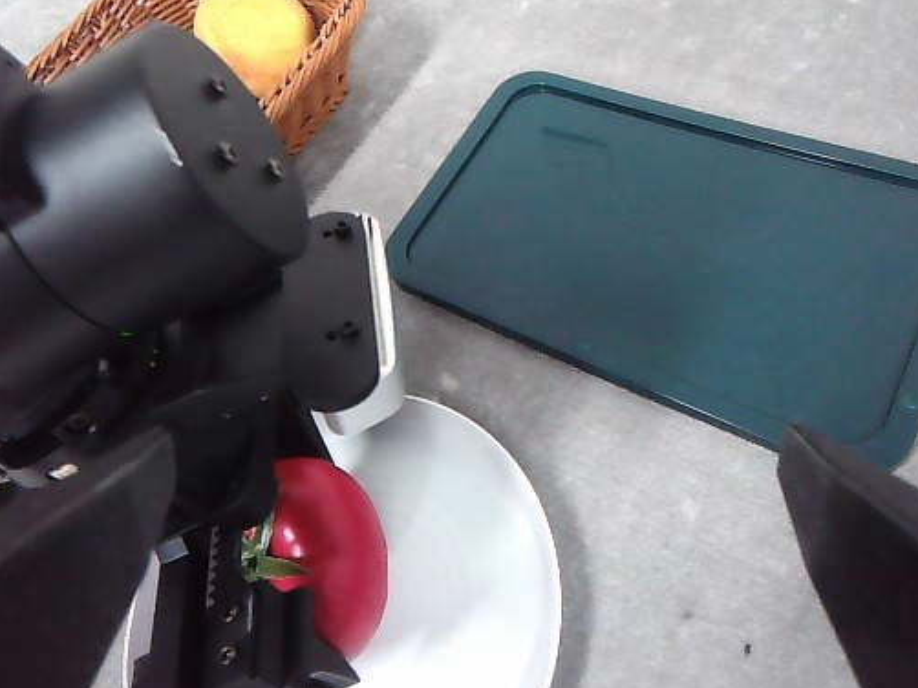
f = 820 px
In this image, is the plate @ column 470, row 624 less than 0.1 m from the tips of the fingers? no
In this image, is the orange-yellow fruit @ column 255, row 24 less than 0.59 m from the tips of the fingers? yes
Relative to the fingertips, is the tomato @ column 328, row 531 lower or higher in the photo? lower
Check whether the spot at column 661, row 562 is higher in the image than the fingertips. no
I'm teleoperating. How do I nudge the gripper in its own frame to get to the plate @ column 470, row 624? left 0.002 m, then down 0.187 m, then forward 0.152 m
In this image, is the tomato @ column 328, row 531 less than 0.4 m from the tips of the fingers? yes
